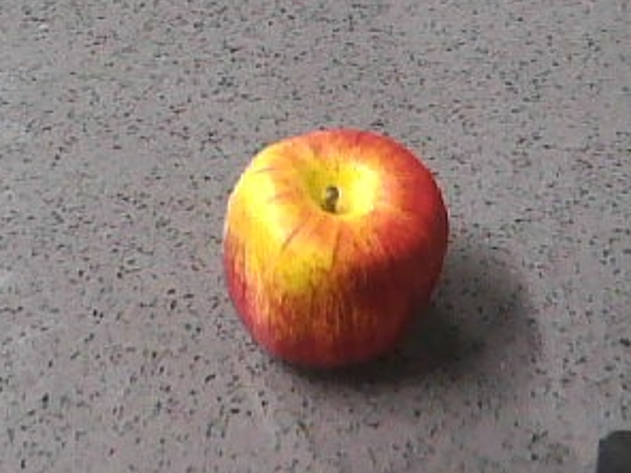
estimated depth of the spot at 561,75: 449 millimeters.
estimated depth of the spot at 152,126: 429 millimeters.
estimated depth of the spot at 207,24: 474 millimeters.
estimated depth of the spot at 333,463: 328 millimeters.
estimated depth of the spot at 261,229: 312 millimeters.
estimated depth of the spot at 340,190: 323 millimeters.
